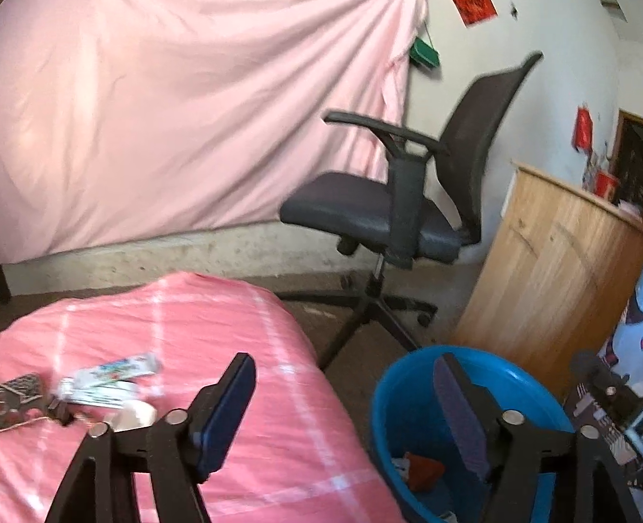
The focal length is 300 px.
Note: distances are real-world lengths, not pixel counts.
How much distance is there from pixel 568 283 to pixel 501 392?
0.333m

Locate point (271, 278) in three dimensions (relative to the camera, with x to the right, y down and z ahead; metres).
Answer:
(-0.216, 0.070, 1.262)

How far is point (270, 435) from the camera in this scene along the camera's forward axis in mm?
163

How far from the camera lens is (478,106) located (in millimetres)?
579

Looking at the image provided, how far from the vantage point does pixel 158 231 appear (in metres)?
0.963

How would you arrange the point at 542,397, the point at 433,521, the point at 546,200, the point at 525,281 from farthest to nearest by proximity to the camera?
the point at 525,281, the point at 546,200, the point at 542,397, the point at 433,521

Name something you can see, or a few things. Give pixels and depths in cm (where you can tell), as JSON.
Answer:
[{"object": "red wrapper", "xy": [425, 470], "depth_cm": 36.8}, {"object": "black office chair", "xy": [389, 207]}, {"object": "white tube-like pack", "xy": [111, 377], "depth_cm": 17.6}, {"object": "pink bed", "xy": [268, 460], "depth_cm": 14.7}, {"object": "blue bin", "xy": [403, 418]}, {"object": "wooden cabinet", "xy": [547, 274], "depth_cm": 50.6}]

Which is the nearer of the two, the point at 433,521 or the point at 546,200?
the point at 433,521

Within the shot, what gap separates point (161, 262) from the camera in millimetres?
1066

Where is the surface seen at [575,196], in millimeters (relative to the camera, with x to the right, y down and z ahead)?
(517, -147, 427)

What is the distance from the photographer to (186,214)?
97.2cm

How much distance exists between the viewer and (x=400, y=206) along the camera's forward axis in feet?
1.679

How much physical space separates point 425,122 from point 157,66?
1098 millimetres

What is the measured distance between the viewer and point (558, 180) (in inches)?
17.84

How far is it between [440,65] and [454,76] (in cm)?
9.7

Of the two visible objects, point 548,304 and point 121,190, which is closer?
point 548,304

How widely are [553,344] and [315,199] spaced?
638 mm

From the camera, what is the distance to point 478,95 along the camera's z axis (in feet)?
2.015
